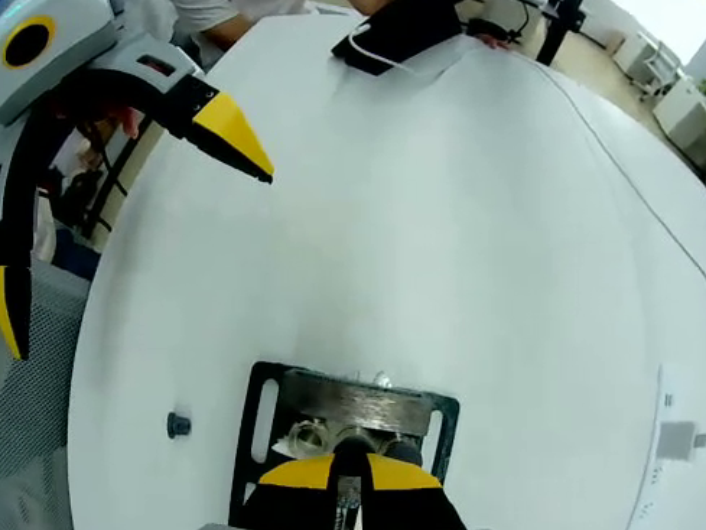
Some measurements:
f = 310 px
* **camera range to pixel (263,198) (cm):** 23.3
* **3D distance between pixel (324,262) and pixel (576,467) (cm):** 26.5
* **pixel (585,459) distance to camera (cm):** 15.8
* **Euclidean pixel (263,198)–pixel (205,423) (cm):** 17.4
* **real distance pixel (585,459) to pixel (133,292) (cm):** 40.3
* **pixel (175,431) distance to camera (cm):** 15.6
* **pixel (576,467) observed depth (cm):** 15.7
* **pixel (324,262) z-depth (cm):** 21.4
